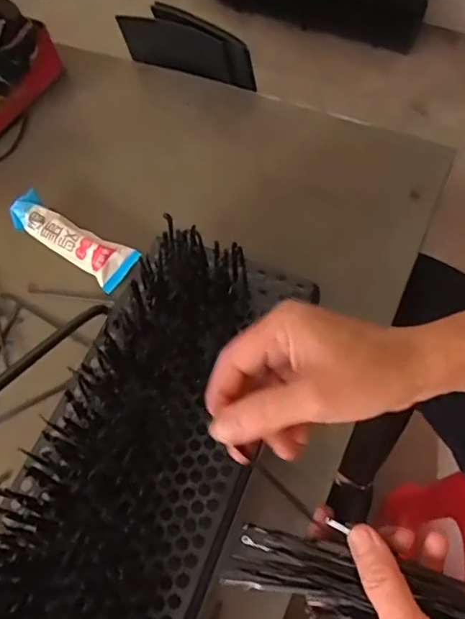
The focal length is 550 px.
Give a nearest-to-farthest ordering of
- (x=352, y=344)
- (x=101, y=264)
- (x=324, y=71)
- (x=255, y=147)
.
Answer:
(x=352, y=344)
(x=101, y=264)
(x=255, y=147)
(x=324, y=71)

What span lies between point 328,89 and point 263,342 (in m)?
1.40

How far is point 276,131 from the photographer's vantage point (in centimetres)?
60.3

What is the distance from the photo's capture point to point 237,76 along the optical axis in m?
0.65

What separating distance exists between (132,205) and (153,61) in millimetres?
200

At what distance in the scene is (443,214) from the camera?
1254 mm

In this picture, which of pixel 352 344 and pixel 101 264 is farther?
pixel 101 264

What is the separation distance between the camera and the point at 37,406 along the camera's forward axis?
497 millimetres

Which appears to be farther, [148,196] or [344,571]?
[148,196]

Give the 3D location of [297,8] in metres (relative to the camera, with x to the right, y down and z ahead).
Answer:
(0.185, -0.856, 1.527)

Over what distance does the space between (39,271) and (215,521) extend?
320mm

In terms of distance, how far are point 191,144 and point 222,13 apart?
1.25m

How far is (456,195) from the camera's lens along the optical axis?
1.23 m

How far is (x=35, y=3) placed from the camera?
1792mm

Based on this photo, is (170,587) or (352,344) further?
(170,587)

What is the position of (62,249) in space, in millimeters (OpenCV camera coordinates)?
(-168, -60, 548)

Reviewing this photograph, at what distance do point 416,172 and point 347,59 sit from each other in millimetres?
1084

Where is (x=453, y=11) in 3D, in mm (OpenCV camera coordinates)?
(631, -852, 1532)

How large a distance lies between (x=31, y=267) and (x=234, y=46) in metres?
0.33

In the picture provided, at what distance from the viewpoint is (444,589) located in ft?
1.02

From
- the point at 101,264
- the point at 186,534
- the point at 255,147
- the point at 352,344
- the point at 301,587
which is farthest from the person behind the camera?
the point at 255,147

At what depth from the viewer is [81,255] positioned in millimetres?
537

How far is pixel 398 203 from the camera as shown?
0.57 m
